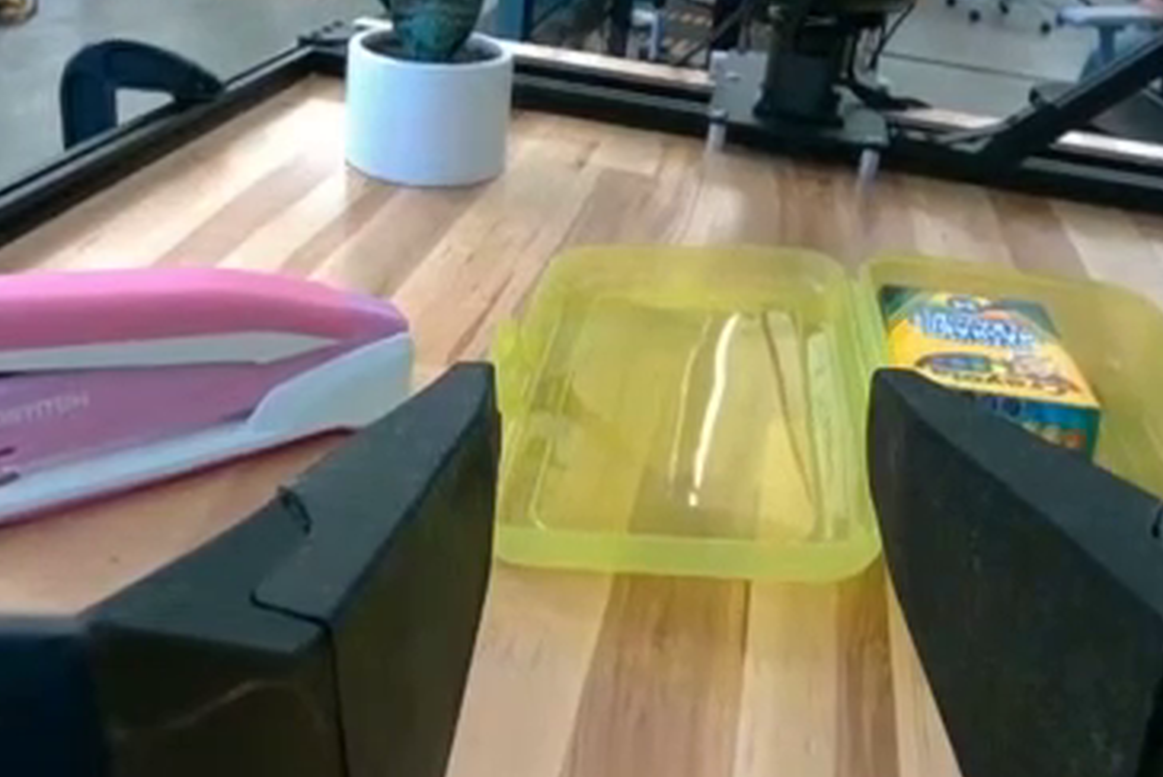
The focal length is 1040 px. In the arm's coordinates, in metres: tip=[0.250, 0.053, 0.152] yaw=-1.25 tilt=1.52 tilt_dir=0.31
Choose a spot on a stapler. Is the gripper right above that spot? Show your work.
Stapler: at (126, 391)
Going straight down, the gripper lands: below the image
Error right in the image ~ -0.149 m
Error up in the image ~ 0.185 m
Image right, in the arm's axes = (cos(yaw), sin(yaw)) = (cos(-1.25), sin(-1.25)) = (0.315, -0.949)
Image up, in the arm's axes = (-sin(yaw), cos(yaw)) = (0.949, 0.315)
Move = error right * image right + error up * image up = -0.149 * (0.315, -0.949) + 0.185 * (0.949, 0.315) = (0.129, 0.200) m
Goal = tip + move = (0.250, 0.053) + (0.129, 0.200) = (0.379, 0.253) m
Length of the move = sqrt(0.129**2 + 0.200**2) = 0.238 m
Lined up (within 0.02 m)? 0.238 >= 0.02, so no
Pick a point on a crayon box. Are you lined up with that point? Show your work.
Crayon box: at (982, 359)
Going straight down, the gripper lands: below the image
Error right in the image ~ 0.146 m
Error up in the image ~ 0.252 m
Image right, in the arm's axes = (cos(yaw), sin(yaw)) = (cos(-1.25), sin(-1.25)) = (0.315, -0.949)
Image up, in the arm's axes = (-sin(yaw), cos(yaw)) = (0.949, 0.315)
Move = error right * image right + error up * image up = 0.146 * (0.315, -0.949) + 0.252 * (0.949, 0.315) = (0.285, -0.059) m
Goal = tip + move = (0.250, 0.053) + (0.285, -0.059) = (0.535, -0.006) m
Length of the move = sqrt(0.285**2 + (-0.059)**2) = 0.291 m
Lined up (within 0.02 m)? 0.291 >= 0.02, so no
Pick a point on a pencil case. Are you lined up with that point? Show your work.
Pencil case: at (694, 407)
Going straight down, the gripper lands: below the image
Error right in the image ~ 0.042 m
Error up in the image ~ 0.269 m
Image right, in the arm's axes = (cos(yaw), sin(yaw)) = (cos(-1.25), sin(-1.25)) = (0.315, -0.949)
Image up, in the arm's axes = (-sin(yaw), cos(yaw)) = (0.949, 0.315)
Move = error right * image right + error up * image up = 0.042 * (0.315, -0.949) + 0.269 * (0.949, 0.315) = (0.269, 0.045) m
Goal = tip + move = (0.250, 0.053) + (0.269, 0.045) = (0.519, 0.098) m
Length of the move = sqrt(0.269**2 + 0.045**2) = 0.273 m
Lined up (within 0.02 m)? 0.273 >= 0.02, so no
